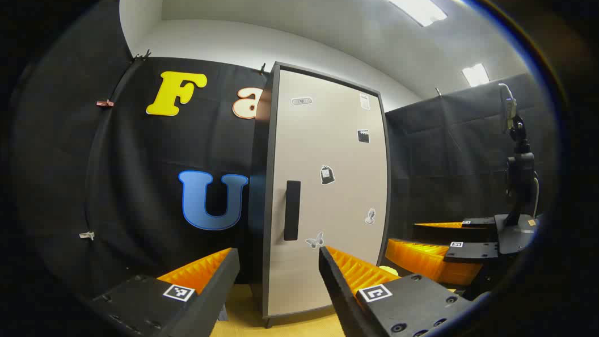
sensor-to-spot at column 371, row 231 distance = 50.3 cm
the spot at column 321, row 298 camera depth = 41.6 cm
farther from viewpoint the spot at column 189, row 238 vs the spot at column 347, row 68 = The spot at column 347, row 68
the spot at column 409, row 180 distance from lens = 120.1 cm
the spot at column 256, row 248-to-spot at column 239, row 117 depth gap = 41.5 cm
line length the spot at column 189, row 238 to the spot at column 371, row 231 = 74.2 cm
